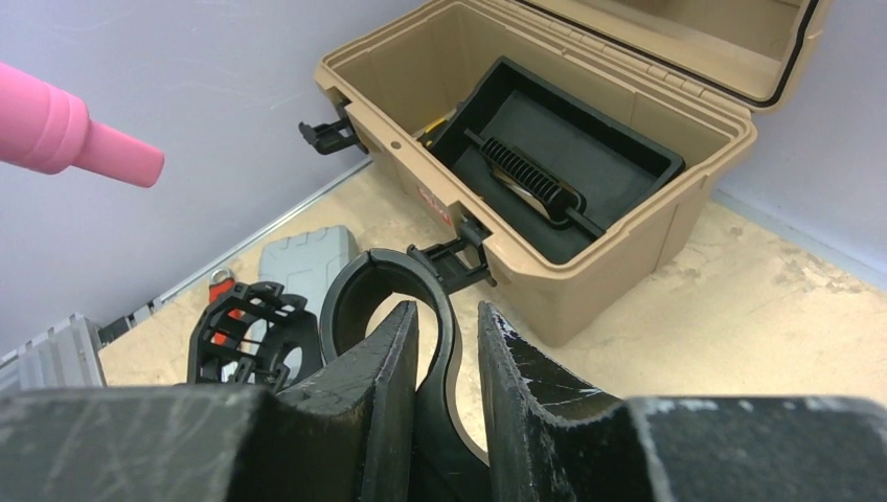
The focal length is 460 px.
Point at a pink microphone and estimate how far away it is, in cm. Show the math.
Position in the image: (53, 140)
Opposite edges: (55, 172), (85, 107)
Apparent span = √((85 - 55)² + (172 - 107)²) = 72 px
Physical span ≈ 2.7 cm
Distance from the camera = focal length · physical span / apparent span = 460 · 2.7 / 72 = 17.2 cm
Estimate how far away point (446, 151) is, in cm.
60.2
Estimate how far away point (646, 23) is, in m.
0.44
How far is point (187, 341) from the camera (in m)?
0.57
